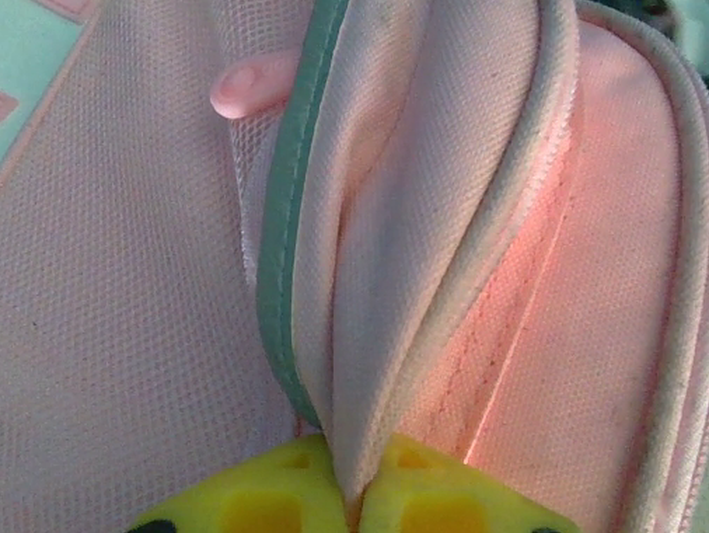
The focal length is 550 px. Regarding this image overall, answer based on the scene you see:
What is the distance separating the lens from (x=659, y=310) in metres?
0.097

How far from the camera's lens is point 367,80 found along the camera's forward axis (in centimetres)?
8.8

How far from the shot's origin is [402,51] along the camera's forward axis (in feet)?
0.296

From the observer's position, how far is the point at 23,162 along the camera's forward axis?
0.454ft

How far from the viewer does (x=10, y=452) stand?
0.374ft

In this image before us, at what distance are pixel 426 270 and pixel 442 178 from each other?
0.045ft

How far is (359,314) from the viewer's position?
8.0 cm

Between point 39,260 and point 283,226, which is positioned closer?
point 283,226

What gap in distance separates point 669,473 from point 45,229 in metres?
0.140

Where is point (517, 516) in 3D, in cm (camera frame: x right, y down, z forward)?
(1.9, 3.0, 6.5)

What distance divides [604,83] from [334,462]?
0.093 meters

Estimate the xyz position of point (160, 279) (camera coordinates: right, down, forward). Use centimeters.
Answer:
(-4.4, 0.3, 12.3)

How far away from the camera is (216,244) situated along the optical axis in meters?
0.120

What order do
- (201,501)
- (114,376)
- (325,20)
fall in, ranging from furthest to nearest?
(114,376)
(325,20)
(201,501)

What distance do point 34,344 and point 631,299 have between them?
126 millimetres

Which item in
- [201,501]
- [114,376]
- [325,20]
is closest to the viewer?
[201,501]

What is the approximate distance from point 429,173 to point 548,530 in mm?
49

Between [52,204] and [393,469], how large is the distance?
10.8 cm

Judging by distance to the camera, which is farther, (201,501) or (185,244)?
(185,244)

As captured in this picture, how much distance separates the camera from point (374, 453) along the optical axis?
0.246 feet

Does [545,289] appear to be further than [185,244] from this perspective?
No

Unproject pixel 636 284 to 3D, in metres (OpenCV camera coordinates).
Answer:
(0.051, 0.003, 0.099)

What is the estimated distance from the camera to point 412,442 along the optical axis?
0.275ft
